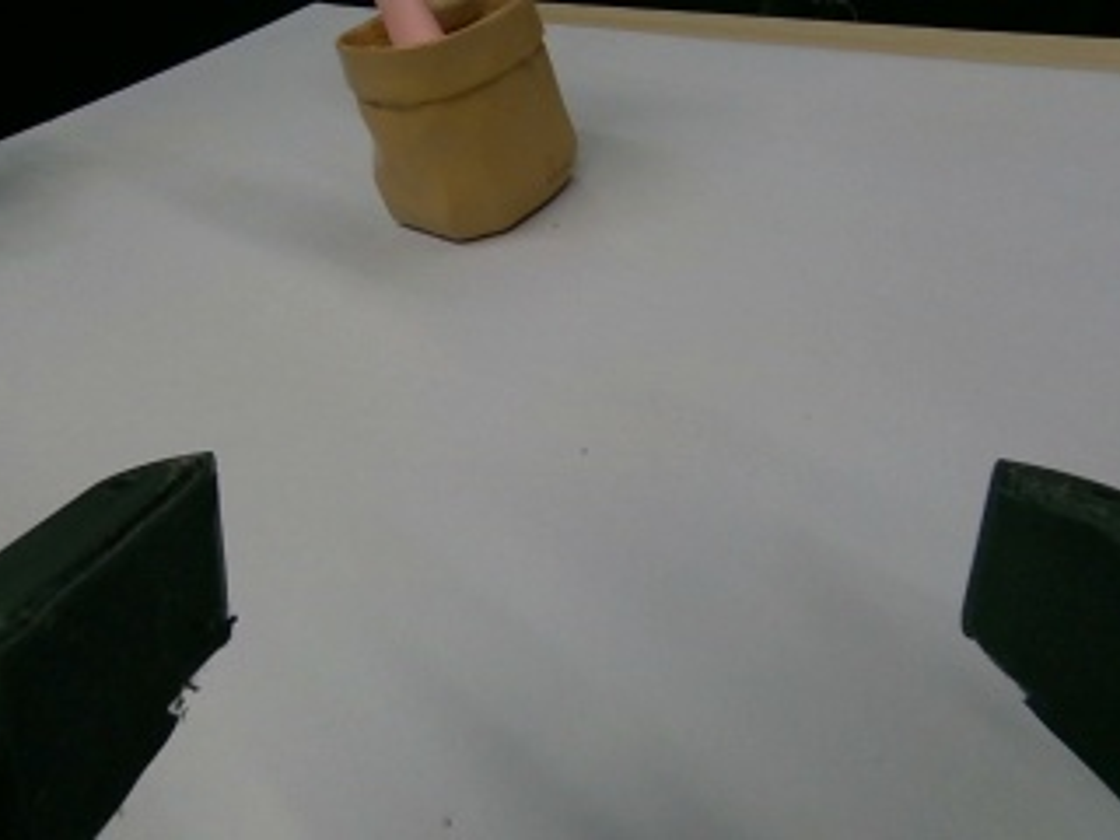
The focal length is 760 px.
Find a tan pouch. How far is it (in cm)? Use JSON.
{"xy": [460, 96], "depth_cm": 26.7}
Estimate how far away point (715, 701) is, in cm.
15.5
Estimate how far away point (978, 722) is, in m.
0.143
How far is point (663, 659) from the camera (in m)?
0.164
